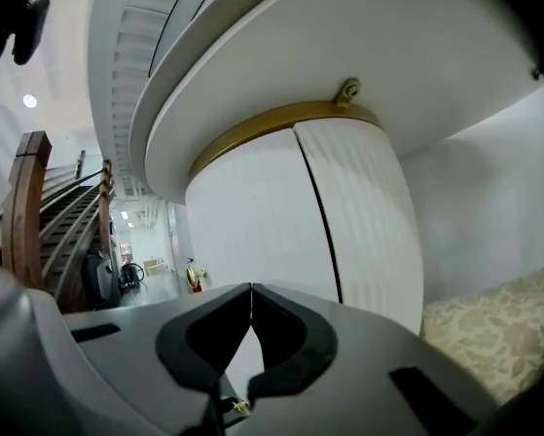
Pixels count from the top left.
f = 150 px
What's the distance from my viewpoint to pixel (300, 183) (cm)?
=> About 10.7 cm.
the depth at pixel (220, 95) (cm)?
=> 8.9 cm from the camera.
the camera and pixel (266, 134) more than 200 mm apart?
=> No
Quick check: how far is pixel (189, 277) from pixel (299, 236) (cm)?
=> My estimate is 12.6 cm.
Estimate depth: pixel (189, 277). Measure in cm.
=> Pixel (189, 277) sits about 14.0 cm away.
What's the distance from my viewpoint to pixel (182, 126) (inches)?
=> It's about 4.1 in away.
